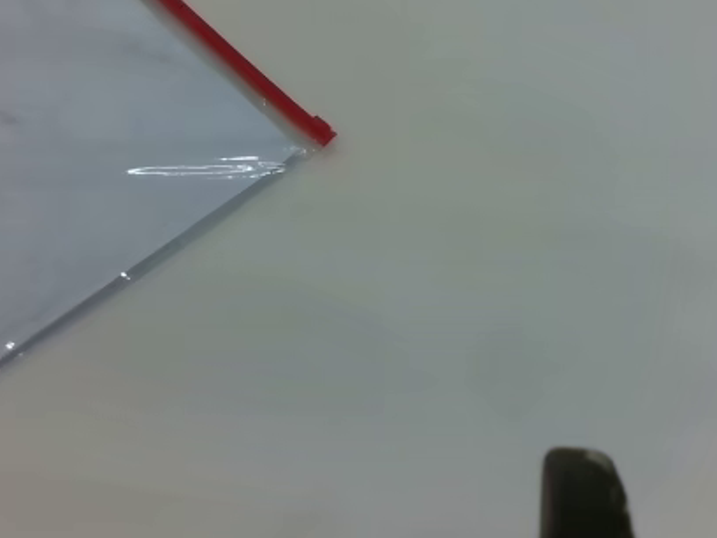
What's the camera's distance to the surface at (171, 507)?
Somewhere near 46.6 cm.
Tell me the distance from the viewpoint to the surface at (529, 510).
It's about 46.7 cm away.
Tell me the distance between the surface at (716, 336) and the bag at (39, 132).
Looks like 35.5 cm.
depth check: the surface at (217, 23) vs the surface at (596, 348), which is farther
The surface at (217, 23), by depth.
